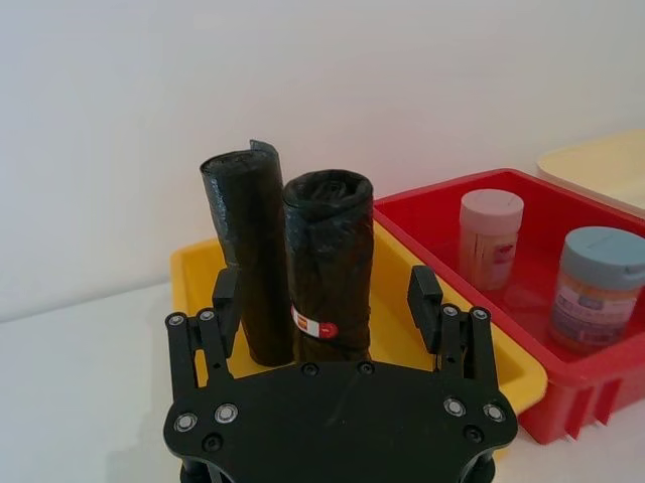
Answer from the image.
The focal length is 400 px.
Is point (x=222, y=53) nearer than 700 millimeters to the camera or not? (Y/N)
Y.
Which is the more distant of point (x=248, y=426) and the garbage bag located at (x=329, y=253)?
The garbage bag located at (x=329, y=253).
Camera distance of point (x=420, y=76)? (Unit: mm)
422 millimeters.
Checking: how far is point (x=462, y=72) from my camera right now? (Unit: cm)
43 centimeters.
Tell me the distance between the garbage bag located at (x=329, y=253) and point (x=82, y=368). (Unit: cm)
28 centimeters.
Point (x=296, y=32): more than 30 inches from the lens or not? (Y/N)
N.
